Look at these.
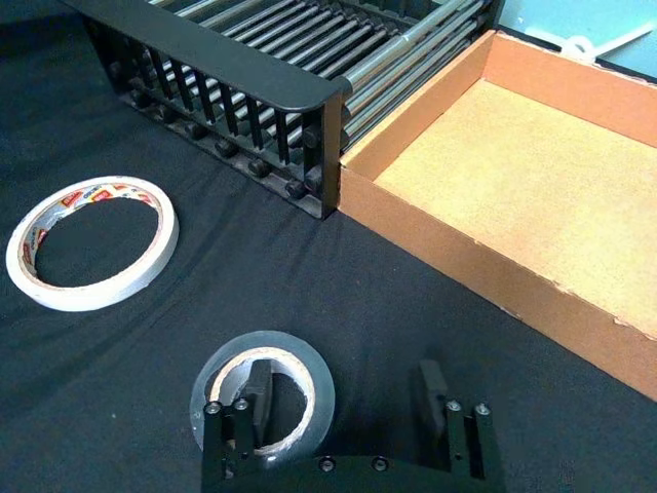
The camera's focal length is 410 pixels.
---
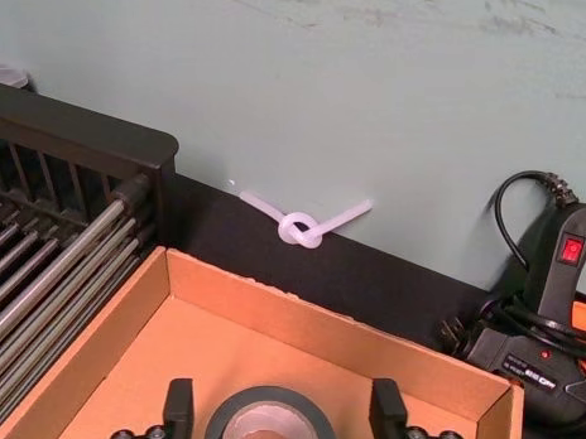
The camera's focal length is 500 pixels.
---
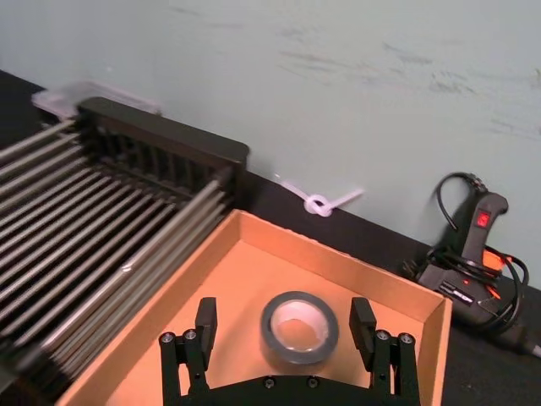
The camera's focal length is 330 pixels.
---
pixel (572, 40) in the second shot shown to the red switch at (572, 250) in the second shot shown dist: 9.7 centimetres
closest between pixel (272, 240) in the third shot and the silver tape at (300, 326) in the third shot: The silver tape at (300, 326) in the third shot
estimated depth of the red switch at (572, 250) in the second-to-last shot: 25.0 centimetres
